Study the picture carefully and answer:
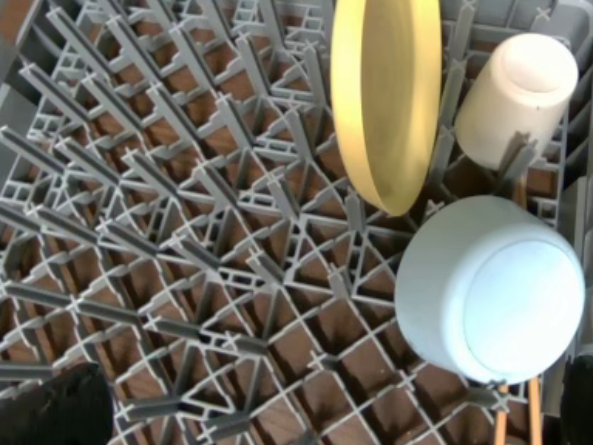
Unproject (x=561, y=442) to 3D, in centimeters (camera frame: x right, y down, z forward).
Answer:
(18.0, 15.0, 33.1)

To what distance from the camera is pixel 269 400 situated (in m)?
0.369

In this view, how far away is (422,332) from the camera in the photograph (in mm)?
289

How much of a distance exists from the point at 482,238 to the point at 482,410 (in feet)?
0.490

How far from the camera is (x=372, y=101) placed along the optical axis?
0.323 metres

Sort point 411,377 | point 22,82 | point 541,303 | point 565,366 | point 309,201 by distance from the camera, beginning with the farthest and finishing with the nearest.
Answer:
point 22,82, point 309,201, point 411,377, point 565,366, point 541,303

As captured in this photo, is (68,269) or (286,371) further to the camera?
(68,269)

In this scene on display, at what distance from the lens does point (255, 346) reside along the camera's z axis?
371mm

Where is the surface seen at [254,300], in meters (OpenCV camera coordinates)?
(-0.032, 0.060, 0.394)

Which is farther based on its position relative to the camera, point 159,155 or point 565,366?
point 159,155

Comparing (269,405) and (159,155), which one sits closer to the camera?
(269,405)

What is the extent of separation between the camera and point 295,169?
16.56 inches

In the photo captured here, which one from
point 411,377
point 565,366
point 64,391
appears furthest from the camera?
point 411,377

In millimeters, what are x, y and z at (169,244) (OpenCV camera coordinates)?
(-96, 17, 389)

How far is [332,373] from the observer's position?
36.6 centimetres

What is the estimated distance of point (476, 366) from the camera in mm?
277

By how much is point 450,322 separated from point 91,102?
0.377 meters

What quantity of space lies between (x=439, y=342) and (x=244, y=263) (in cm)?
17.8

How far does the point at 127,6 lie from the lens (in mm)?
491

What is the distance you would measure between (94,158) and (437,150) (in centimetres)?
26.7

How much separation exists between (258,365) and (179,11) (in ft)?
1.125

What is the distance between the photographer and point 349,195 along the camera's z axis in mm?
392

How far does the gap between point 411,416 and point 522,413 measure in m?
0.077
